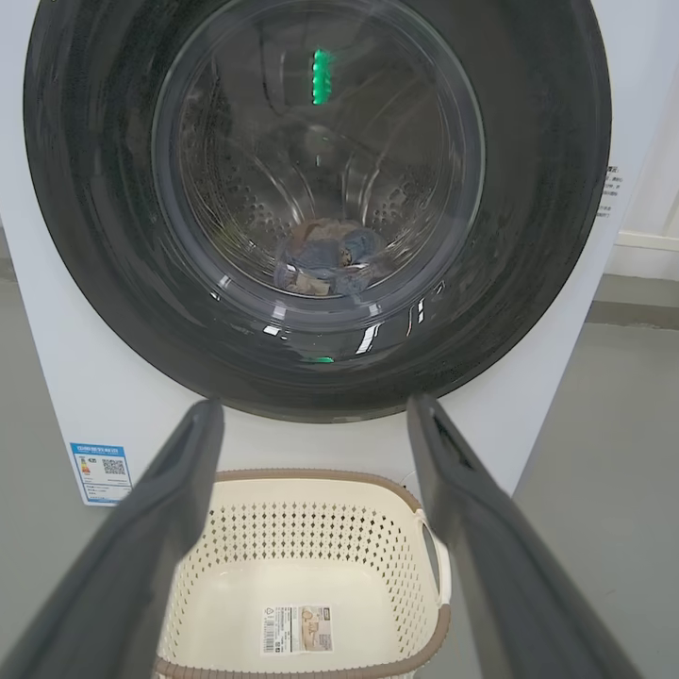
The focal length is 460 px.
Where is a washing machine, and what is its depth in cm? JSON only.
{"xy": [315, 180], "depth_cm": 43.1}
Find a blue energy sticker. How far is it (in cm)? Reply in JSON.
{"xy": [101, 465], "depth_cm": 56.2}
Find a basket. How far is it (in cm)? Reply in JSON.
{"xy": [311, 592], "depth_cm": 53.4}
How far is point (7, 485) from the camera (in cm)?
63.9
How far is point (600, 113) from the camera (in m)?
0.334
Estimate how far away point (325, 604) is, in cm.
52.3
